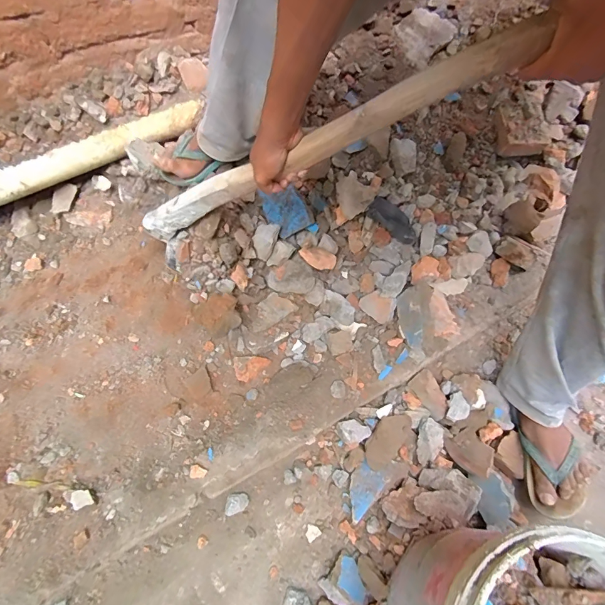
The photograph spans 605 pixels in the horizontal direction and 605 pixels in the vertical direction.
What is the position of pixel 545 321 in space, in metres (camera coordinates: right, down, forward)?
(0.411, 0.033, 0.632)

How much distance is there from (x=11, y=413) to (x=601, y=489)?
1.20m

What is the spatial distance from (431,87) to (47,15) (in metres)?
0.70

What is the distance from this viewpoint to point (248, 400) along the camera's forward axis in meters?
0.76

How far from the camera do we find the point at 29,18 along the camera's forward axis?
660 mm

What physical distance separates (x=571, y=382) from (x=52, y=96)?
111.6 centimetres

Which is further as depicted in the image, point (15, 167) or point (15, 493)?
point (15, 167)

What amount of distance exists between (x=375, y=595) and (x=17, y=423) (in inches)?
28.63

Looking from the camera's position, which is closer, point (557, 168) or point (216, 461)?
point (216, 461)

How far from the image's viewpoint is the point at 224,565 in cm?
70.5

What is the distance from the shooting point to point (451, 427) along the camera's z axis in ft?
2.64

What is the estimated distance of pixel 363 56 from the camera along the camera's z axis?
2.668 feet

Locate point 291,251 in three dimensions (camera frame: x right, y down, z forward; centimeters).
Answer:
(-2.4, -10.9, 81.3)

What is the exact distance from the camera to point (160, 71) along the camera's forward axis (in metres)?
0.80

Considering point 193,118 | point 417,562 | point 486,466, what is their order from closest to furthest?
point 417,562 < point 486,466 < point 193,118

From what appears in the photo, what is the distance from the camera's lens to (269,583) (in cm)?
69.3

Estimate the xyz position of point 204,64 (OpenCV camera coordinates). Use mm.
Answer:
(-216, -522, 831)

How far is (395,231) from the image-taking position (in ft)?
2.58

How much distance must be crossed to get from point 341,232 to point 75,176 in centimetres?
60.4

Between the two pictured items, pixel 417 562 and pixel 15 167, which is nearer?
pixel 417 562

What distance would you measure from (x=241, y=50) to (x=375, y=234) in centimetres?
41.9

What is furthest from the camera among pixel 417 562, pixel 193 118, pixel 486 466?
pixel 193 118

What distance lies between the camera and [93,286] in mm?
842
